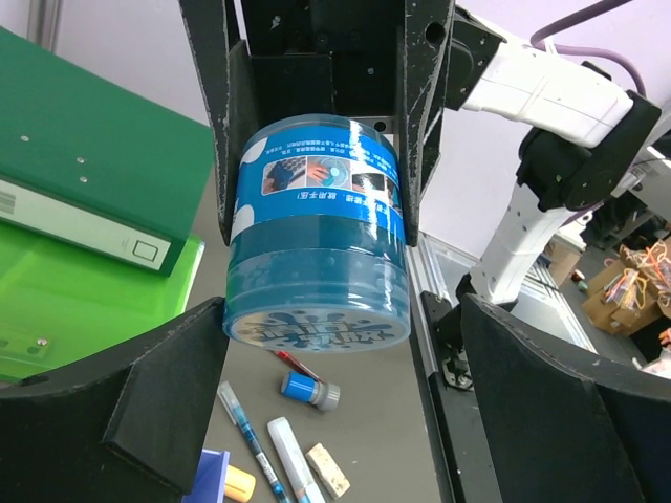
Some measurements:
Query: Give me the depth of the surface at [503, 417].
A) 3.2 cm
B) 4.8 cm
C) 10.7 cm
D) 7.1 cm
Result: C
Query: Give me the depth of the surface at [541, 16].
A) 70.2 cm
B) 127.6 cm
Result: A
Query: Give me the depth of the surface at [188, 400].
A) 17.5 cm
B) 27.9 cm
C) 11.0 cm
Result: C
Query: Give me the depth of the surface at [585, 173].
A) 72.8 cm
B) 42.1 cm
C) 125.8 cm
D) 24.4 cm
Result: B
